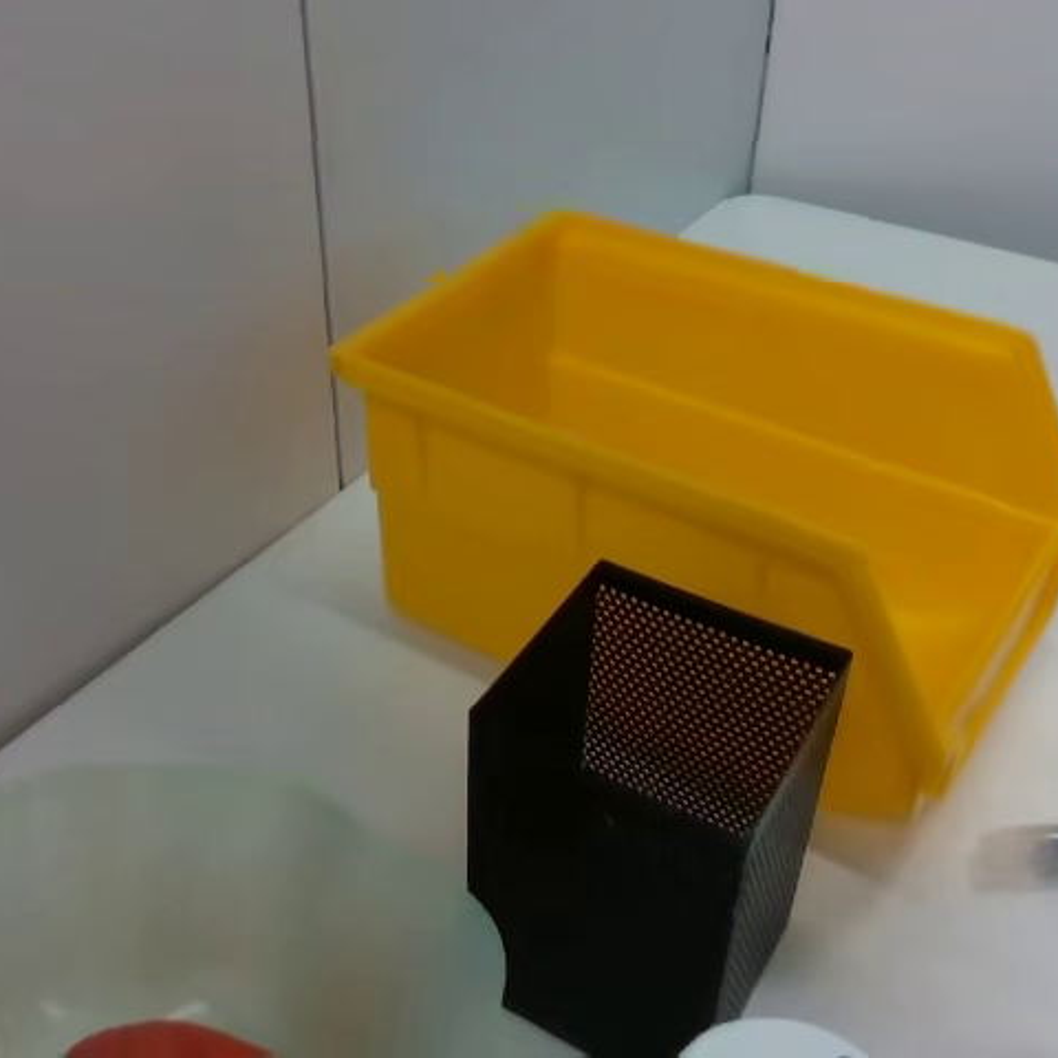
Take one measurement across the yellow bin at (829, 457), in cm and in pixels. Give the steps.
Physical span ≈ 24.8 cm
Edges: (378, 322), (1042, 623)
Span in pixels = √((1042 - 378)² + (623 - 322)²) = 729 px
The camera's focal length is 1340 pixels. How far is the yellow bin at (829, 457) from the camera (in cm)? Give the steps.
Depth = focal length × physical span / span in pixels = 1340 × 24.8 / 729 = 45.6 cm
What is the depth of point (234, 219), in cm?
47.0
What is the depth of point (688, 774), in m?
0.388
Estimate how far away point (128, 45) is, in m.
0.407
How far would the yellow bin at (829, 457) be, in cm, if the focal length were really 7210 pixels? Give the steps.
Depth = focal length × physical span / span in pixels = 7210 × 24.8 / 729 = 245.3 cm
